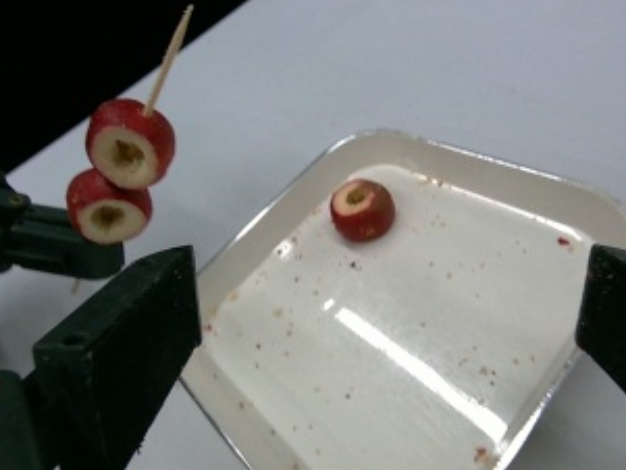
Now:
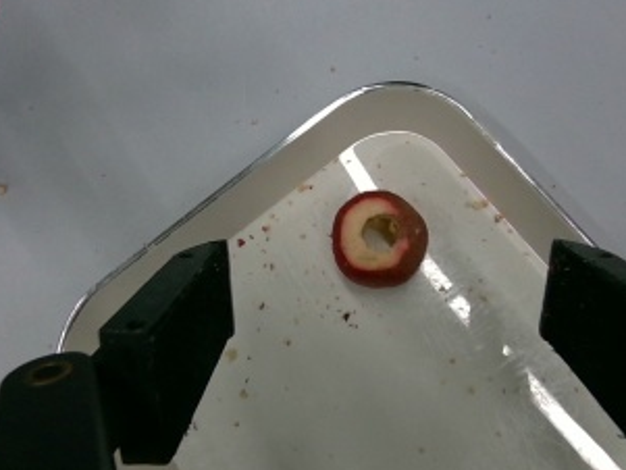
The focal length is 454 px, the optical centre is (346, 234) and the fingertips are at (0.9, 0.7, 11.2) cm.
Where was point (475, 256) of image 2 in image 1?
[430, 206]
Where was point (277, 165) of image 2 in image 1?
[294, 198]
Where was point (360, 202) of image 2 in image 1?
[344, 188]
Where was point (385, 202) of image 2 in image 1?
[357, 183]
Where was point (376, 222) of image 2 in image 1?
[354, 195]
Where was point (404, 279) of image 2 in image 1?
[385, 230]
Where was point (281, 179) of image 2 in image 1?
[299, 209]
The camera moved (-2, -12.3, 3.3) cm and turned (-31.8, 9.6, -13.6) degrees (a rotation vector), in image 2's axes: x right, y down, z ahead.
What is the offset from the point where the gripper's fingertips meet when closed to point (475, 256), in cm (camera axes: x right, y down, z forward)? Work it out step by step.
Same point in image 1: (430, 206)
Lens distortion: small
Without the rotation = (430, 206) rotated by (31.8, -9.6, 13.6) degrees = (400, -64)
Parallax in y = -64 - 256 = -320 px
Pixels from centre = -64 - 234 = -298 px
Depth = (focal length × move down - pixels from centre × move ahead) / parallax = (454 × (-12.3) - (-298) × 3.3) / (-320) = (-5584.2 - (-983.4)) / (-320) = -4600.8 / (-320) = 14.4 cm
Right of the camera = (x - centre x) × depth / focal length = (475 - 346) × 14.4 / 454 = 4.1 cm
Down from the camera = (y - centre y) × depth / focal length = (256 - 234) × 14.4 / 454 = 0.7 cm
Offset = (right, down, depth) - fingertips = (4.1, 0.7, 14.4) - (0.9, 0.7, 11.2) = (3.2, 0.0, 3.2) cm
Is that point where the fingertips would close? no
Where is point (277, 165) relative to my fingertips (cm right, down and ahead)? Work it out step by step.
Same point in image 1: (294, 198)
Lens distortion: small
Without the rotation = (294, 198) rotated by (31.8, -9.6, 13.6) degrees = (239, -133)
Parallax in y = -133 - 165 = -298 px
Pixels from centre = -133 - 234 = -367 px
Depth = (focal length × move down - pixels from centre × move ahead) / parallax = (454 × (-12.3) - (-367) × 3.3) / (-298) = (-5584.2 - (-1211.1)) / (-298) = -4373.1 / (-298) = 14.7 cm
Right of the camera = (x - centre x) × depth / focal length = (277 - 346) × 14.7 / 454 = -2.2 cm
Down from the camera = (y - centre y) × depth / focal length = (165 - 234) × 14.7 / 454 = -2.2 cm
Offset = (right, down, depth) - fingertips = (-2.2, -2.2, 14.7) - (0.9, 0.7, 11.2) = (-3.1, -2.9, 3.5) cm
Is that point where the fingertips would close? no
